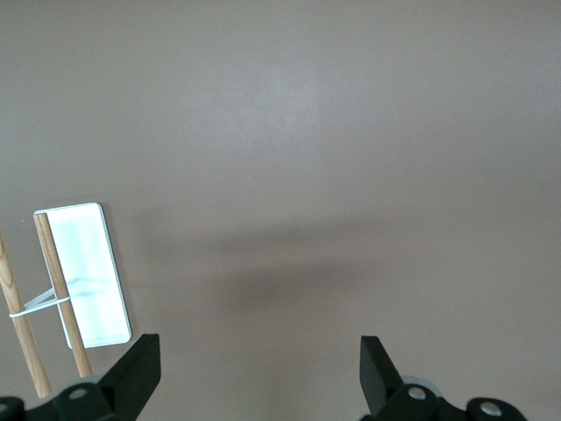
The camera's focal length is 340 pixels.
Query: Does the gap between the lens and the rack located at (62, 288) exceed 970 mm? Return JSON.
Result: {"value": false}
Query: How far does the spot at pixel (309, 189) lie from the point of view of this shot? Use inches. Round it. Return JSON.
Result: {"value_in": 21}
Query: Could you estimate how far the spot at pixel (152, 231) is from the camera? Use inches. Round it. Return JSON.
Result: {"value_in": 21}
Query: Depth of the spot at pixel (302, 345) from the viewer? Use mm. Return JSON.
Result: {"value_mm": 579}
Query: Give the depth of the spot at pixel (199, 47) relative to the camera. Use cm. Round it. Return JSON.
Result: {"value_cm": 50}
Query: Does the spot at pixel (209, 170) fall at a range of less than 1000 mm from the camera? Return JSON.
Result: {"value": true}
